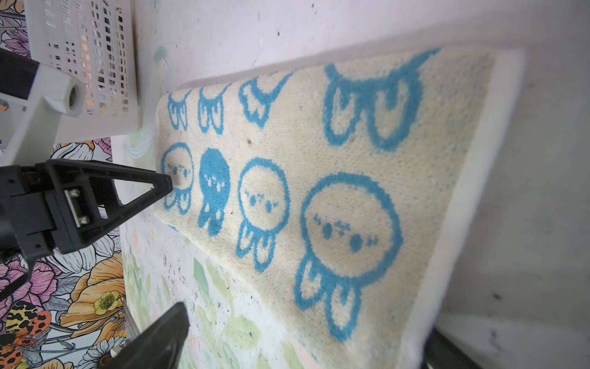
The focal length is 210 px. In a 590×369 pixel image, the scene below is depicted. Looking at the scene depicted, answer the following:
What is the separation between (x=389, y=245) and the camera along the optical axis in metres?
0.081

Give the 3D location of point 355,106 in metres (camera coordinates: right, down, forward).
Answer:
(0.027, -0.034, 0.085)

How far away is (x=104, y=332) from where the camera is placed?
0.611 meters

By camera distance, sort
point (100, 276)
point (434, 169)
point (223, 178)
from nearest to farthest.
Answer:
point (434, 169) → point (223, 178) → point (100, 276)

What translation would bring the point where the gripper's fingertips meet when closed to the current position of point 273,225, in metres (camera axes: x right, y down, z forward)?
(-0.009, -0.033, 0.030)

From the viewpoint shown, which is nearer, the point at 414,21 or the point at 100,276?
the point at 414,21

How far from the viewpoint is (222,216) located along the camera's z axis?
0.528ft

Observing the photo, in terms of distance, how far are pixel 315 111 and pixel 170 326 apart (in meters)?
0.103

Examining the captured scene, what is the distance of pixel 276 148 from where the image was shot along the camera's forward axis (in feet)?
0.382

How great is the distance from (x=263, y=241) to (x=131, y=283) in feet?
1.873

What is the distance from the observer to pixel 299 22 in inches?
4.54

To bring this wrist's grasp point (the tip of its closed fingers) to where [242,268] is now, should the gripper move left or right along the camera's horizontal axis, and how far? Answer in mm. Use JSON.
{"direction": "left", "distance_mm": 32}

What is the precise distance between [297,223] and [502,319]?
0.085 m

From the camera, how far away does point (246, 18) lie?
0.144 metres

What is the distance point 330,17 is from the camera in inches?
4.04

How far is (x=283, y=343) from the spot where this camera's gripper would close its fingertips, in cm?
7.7

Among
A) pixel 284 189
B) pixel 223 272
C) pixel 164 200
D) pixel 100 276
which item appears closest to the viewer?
pixel 284 189

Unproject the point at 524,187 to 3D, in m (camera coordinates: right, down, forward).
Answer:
(0.075, -0.003, 0.066)

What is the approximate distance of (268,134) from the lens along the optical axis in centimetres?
12.0

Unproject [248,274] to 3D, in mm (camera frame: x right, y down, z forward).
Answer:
(-28, 51, 142)

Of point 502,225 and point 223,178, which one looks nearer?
point 502,225

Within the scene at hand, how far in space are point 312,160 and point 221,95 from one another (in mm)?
92

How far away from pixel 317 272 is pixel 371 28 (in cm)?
10.8

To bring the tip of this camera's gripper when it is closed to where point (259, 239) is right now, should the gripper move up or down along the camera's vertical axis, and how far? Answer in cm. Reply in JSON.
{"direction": "up", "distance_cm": 2.4}

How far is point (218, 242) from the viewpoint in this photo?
0.165 meters

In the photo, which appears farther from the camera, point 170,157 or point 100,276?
point 100,276

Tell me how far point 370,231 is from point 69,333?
33.52 inches
